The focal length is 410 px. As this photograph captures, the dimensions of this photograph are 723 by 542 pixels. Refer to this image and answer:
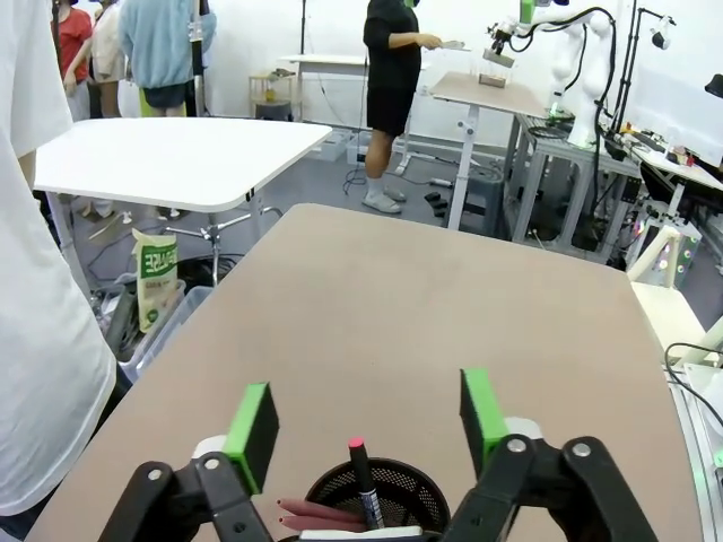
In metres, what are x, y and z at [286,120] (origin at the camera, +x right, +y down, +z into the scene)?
(-0.689, -1.416, 3.415)

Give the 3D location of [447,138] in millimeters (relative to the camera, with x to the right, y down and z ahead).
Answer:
(763, -1281, 3518)

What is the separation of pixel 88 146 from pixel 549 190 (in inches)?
98.15

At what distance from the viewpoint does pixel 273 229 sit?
635 mm

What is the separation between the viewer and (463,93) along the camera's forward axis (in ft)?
6.189

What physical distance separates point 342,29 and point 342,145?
41.26 inches

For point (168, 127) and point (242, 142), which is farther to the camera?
point (168, 127)

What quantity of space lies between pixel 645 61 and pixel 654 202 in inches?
44.20

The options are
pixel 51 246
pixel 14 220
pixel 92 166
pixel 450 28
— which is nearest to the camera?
pixel 14 220

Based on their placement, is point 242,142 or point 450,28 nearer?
point 242,142

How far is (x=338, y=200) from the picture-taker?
2719 millimetres

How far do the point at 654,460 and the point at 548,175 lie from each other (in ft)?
7.944

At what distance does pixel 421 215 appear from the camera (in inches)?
102.39

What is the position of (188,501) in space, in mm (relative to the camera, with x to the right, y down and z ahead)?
(-47, 59, 91)

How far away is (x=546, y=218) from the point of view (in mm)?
2101

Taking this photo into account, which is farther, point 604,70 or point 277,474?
point 604,70

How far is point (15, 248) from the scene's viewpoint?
296 mm

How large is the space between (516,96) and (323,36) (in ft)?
6.551

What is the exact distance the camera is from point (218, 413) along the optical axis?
0.355 metres

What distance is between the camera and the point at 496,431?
10.6 centimetres

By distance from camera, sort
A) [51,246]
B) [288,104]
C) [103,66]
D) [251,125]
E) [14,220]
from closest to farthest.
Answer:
1. [14,220]
2. [51,246]
3. [251,125]
4. [103,66]
5. [288,104]

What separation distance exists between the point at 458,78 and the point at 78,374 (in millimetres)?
2599

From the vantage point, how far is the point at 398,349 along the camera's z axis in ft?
1.456
